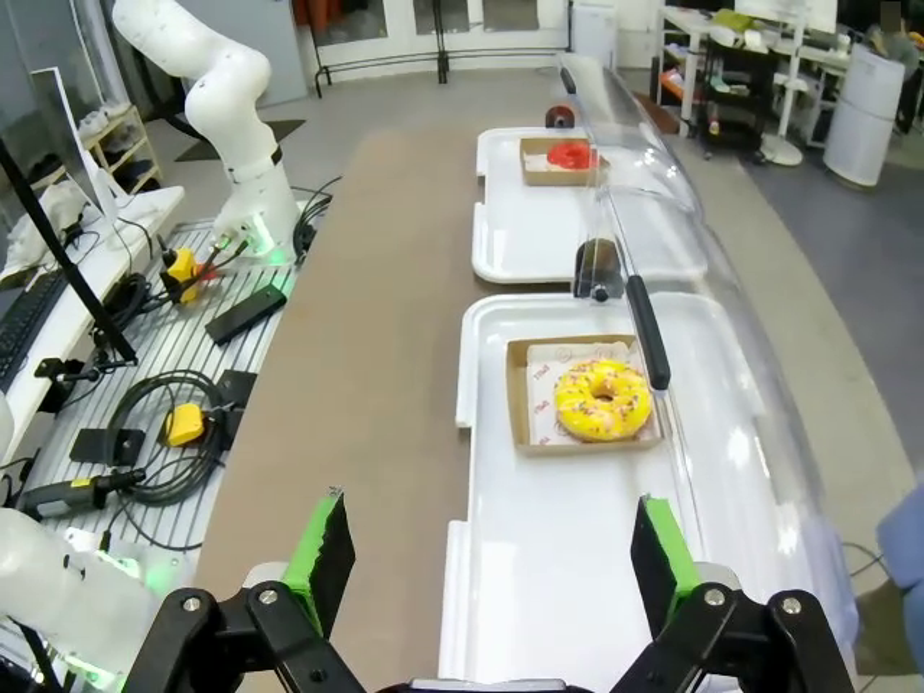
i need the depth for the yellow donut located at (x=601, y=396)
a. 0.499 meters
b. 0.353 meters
a
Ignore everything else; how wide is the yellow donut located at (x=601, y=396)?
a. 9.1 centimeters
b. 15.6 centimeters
a
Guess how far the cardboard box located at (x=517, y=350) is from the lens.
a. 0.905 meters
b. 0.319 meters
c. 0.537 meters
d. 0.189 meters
c
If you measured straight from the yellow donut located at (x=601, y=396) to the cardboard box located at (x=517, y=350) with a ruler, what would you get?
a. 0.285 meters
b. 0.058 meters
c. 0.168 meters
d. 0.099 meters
d
